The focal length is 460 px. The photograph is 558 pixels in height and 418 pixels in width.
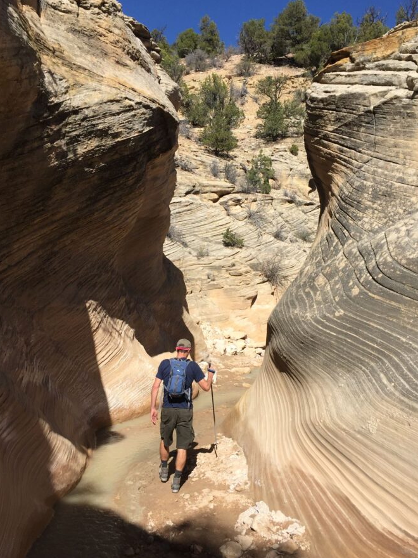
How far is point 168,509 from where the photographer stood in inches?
148

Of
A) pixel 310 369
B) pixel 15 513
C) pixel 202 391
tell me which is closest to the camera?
pixel 15 513

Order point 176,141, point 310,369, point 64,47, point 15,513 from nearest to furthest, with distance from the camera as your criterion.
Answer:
point 15,513
point 310,369
point 64,47
point 176,141

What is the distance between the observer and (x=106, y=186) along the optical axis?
512 cm

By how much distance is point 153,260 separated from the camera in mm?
8213

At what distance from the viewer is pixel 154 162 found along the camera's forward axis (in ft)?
19.2

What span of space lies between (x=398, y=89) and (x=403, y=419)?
2.75 metres

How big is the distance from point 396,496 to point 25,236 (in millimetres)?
3888

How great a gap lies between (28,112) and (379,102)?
3.06m

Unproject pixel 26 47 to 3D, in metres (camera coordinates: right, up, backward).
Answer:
(-1.41, 1.78, -3.55)

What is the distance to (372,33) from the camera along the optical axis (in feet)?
79.4

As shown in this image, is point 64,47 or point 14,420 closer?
point 14,420

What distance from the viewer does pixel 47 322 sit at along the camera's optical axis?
17.1 ft

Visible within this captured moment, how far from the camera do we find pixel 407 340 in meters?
3.12

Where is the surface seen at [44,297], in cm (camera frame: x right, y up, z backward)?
(-185, -21, -517)

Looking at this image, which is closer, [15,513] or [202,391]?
[15,513]

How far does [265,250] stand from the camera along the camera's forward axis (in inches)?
499

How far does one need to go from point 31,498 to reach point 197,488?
137cm

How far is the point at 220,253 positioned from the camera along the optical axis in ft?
38.2

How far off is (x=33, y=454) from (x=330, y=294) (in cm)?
287

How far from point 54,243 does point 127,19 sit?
11.2 feet

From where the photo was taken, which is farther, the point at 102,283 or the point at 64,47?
the point at 102,283

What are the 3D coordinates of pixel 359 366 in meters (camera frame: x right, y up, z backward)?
(1.11, -0.64, -3.40)
